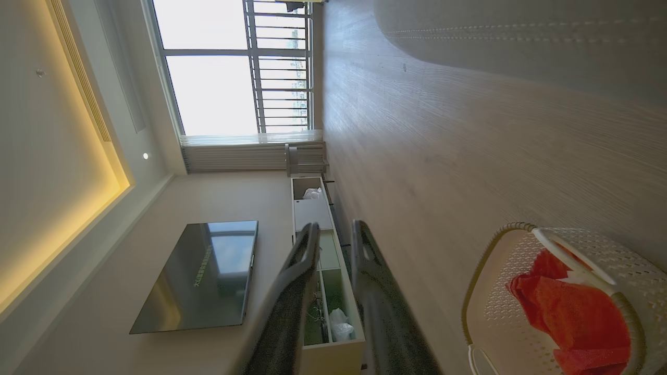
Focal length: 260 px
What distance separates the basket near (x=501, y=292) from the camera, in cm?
44.9 cm
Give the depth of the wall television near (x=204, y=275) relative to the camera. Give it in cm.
208.2 cm
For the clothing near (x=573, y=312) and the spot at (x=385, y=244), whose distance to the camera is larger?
The spot at (x=385, y=244)
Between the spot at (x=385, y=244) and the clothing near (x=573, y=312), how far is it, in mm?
1050 mm
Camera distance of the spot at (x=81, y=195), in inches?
104.0 in
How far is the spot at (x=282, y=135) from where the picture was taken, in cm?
375.9 cm
